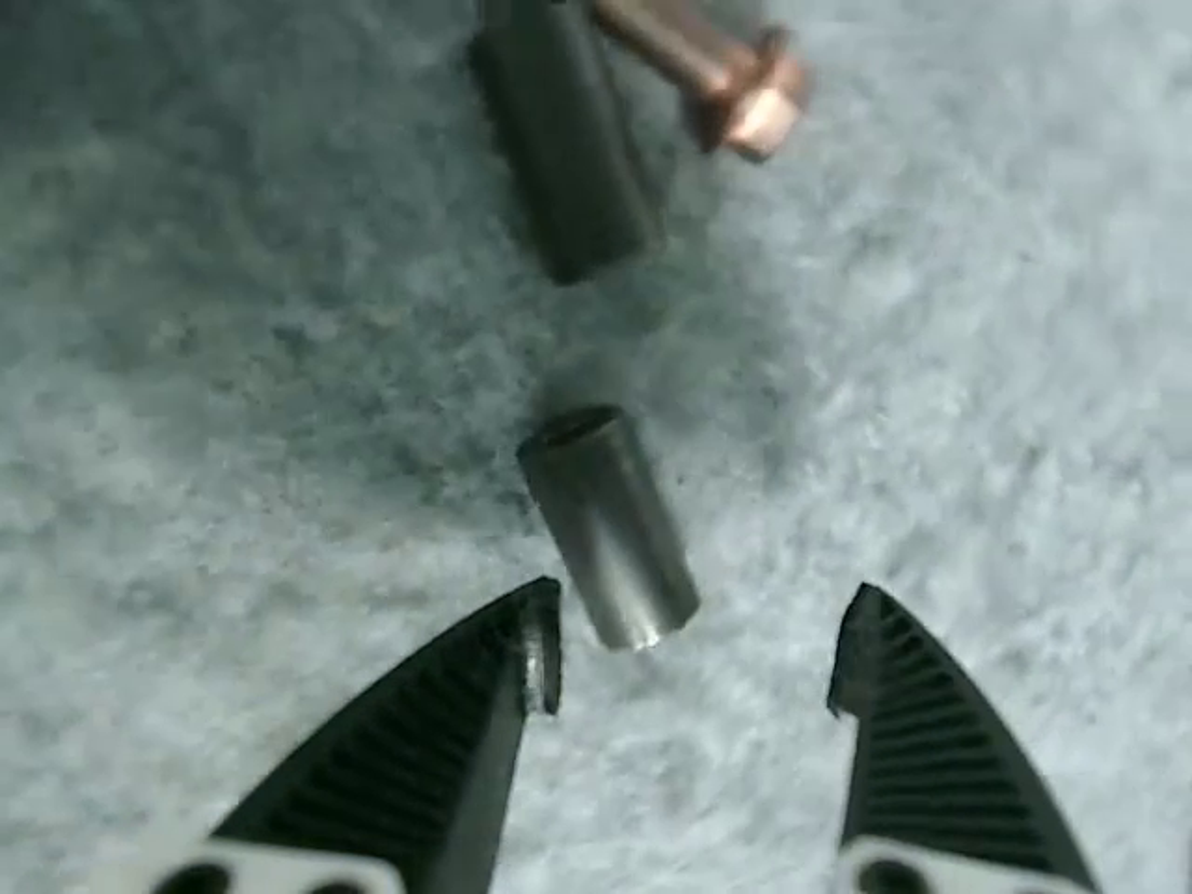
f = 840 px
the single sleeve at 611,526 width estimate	1.8 cm
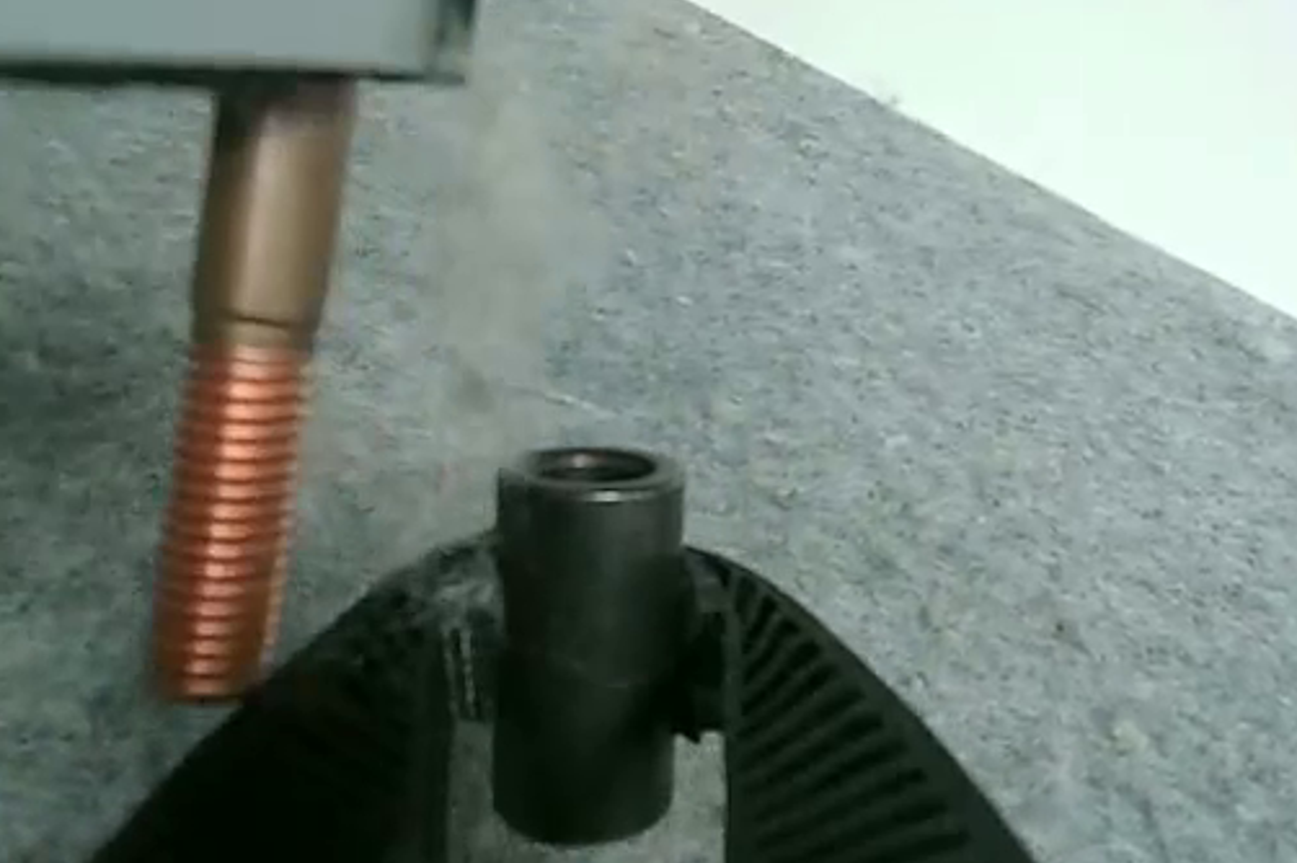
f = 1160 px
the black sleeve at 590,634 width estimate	1.9 cm
